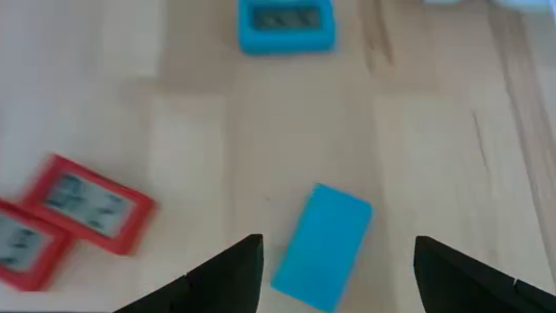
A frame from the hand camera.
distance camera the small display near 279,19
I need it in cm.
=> 22.6 centimeters.
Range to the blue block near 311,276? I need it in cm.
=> 17.6 centimeters.
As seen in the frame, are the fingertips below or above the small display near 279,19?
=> Below.
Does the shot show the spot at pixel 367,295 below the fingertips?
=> Yes.
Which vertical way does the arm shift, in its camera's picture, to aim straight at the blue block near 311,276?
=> Down.
